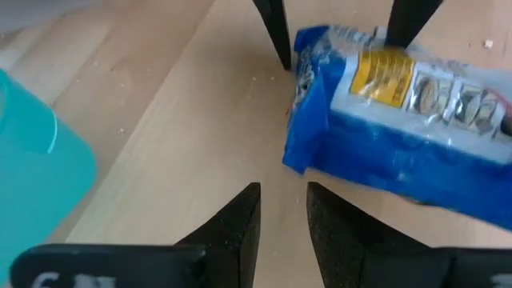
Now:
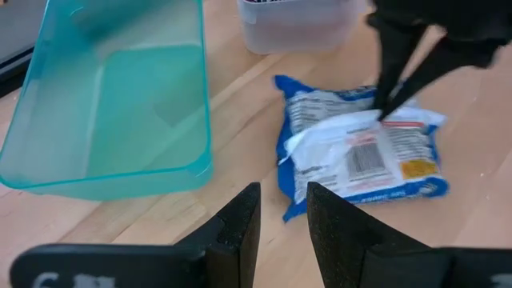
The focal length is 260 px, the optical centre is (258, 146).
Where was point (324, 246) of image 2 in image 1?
on the gripper
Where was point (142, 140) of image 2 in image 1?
out of view
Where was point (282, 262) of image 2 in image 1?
out of view
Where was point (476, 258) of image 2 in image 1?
on the gripper
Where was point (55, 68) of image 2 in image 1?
out of view
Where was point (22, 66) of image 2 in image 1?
out of view
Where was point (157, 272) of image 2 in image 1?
on the gripper
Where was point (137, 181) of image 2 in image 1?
out of view
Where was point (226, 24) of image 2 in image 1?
out of view
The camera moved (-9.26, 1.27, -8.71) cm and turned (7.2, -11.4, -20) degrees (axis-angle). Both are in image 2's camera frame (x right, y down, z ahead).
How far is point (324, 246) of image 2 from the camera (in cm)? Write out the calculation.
Match in image 1: it moves with the camera, so can't triangulate
Depth ≈ 8.2 cm
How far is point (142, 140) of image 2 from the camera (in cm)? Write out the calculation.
Match in image 1: out of view, so can't triangulate
Depth ≈ 23.3 cm
